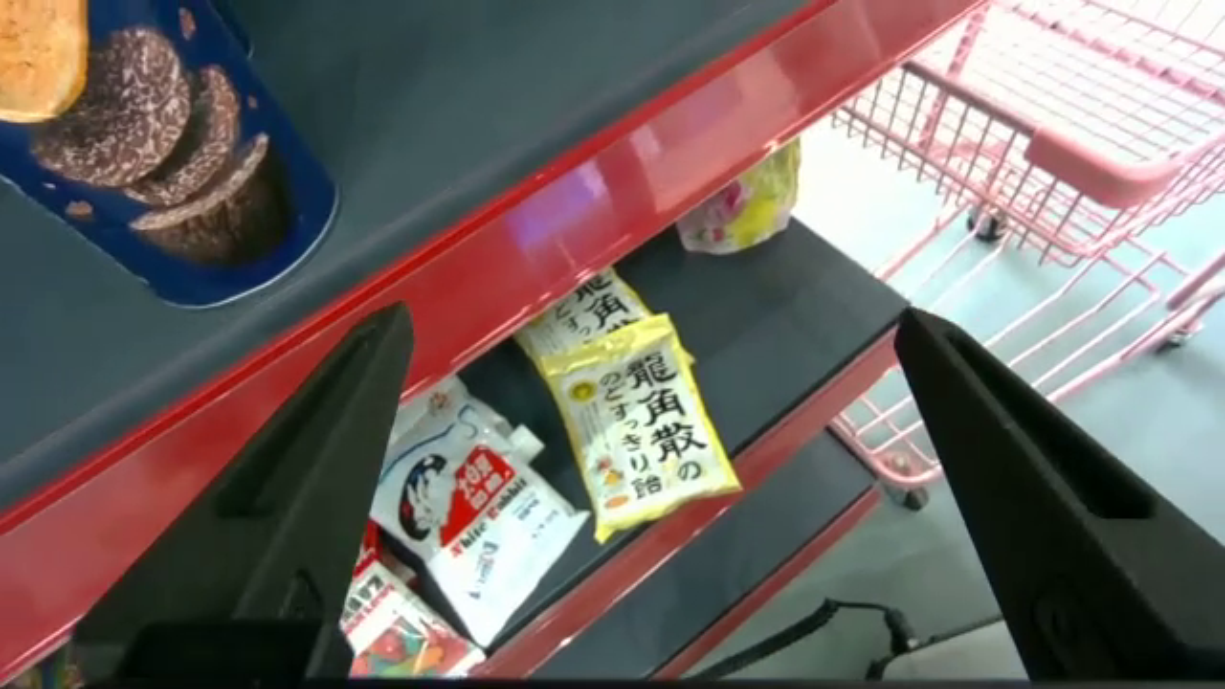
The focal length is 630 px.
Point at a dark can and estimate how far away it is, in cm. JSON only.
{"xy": [173, 165], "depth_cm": 15.2}
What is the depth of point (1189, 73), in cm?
59.9
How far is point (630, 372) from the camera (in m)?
0.60
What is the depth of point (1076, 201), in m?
0.45
